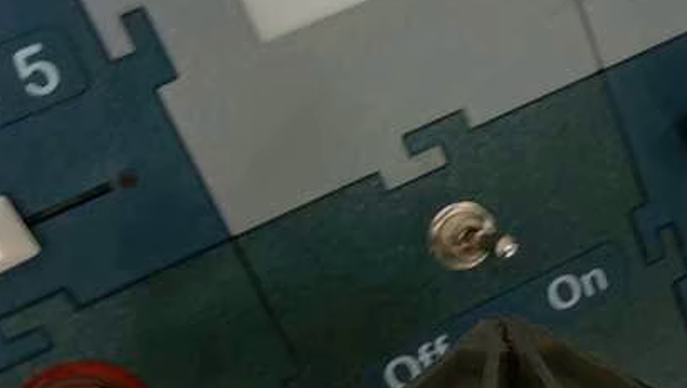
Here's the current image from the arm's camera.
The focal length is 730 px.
Operator: How far back from the lens is pixel (449,158)? Tell me briefly.
Robot: I'd say 18.0 centimetres.
Operator: What's the camera depth reading for pixel (197,356)? Tell me briefly.
Robot: About 18.0 centimetres from the camera.
Operator: How far away does pixel (108,288) sit from the point where this was shot? Tell me briefly.
Robot: The depth is 17.5 centimetres.
